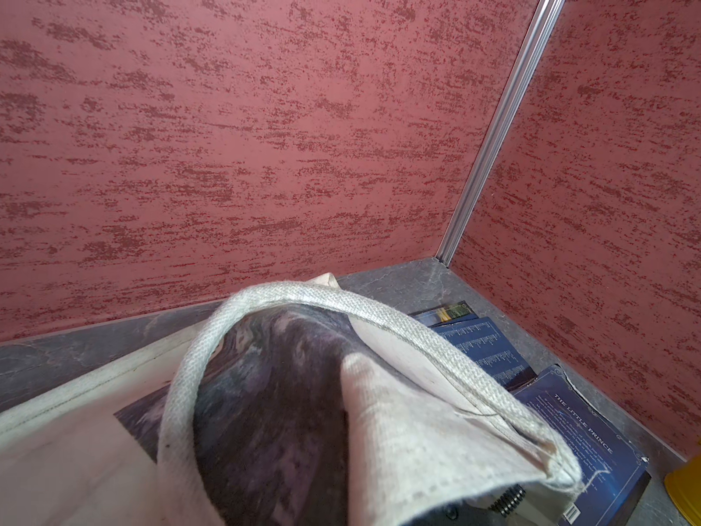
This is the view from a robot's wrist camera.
The estimated depth of point (699, 357) from the camera is 51 cm.
Of point (17, 190) and point (483, 312), the one farther from the camera is point (483, 312).
Of the two, point (698, 356) and point (98, 33), the one nearest the camera is point (98, 33).
The depth of point (192, 62) is 35 cm.
